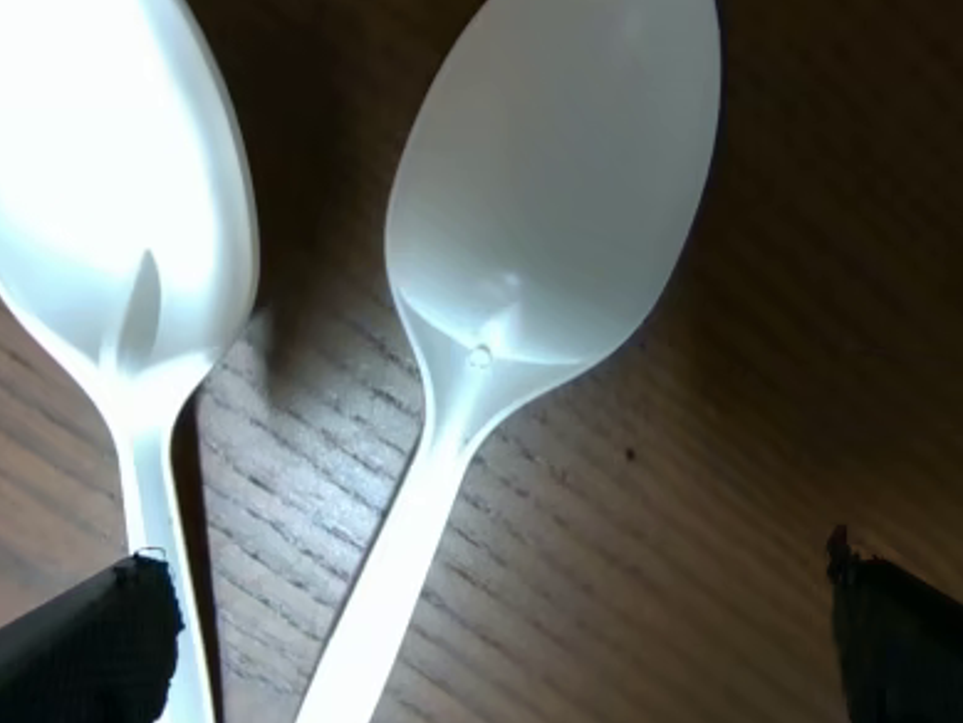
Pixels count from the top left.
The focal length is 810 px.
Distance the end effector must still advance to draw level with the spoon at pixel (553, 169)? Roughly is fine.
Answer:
3cm.
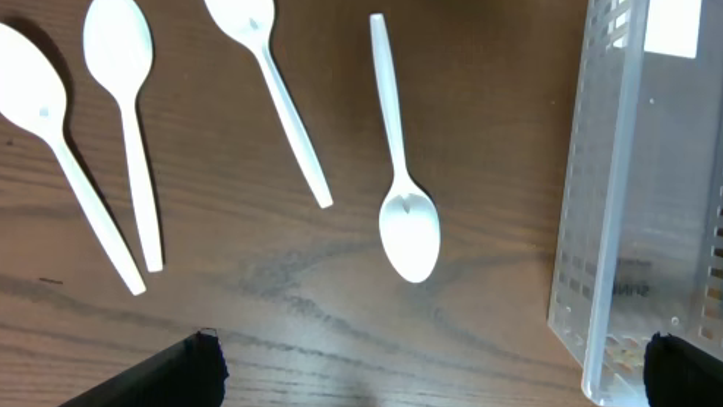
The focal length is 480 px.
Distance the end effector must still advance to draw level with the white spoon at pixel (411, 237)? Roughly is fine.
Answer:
19cm.
